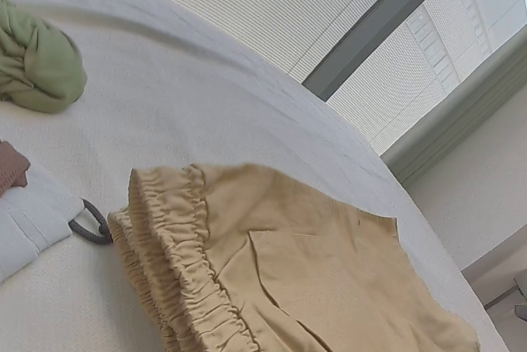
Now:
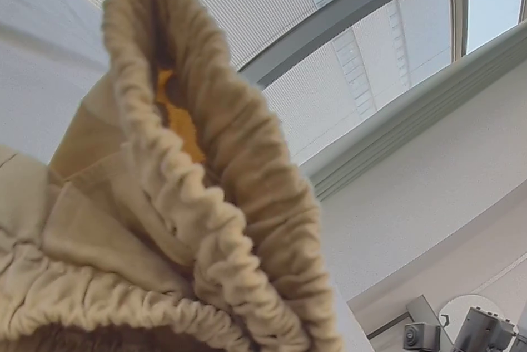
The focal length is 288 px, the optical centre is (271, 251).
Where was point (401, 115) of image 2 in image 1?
[486, 81]
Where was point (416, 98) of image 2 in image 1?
[498, 62]
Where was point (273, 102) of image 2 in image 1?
[357, 91]
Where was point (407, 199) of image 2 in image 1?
[506, 168]
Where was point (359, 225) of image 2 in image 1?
[461, 200]
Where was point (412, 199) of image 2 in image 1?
[511, 167]
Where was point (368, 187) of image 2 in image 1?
[465, 160]
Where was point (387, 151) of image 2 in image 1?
[478, 121]
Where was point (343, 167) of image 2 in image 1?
[437, 143]
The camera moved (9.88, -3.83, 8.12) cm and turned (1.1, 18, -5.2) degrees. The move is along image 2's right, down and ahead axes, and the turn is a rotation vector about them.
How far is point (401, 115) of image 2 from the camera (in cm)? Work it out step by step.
In image 1: (486, 81)
Lens distortion: too large to triangulate
Depth by eye ≈ 169.0 cm
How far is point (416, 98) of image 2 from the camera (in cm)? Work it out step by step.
In image 1: (498, 62)
Lens distortion: too large to triangulate
Depth by eye ≈ 161.1 cm
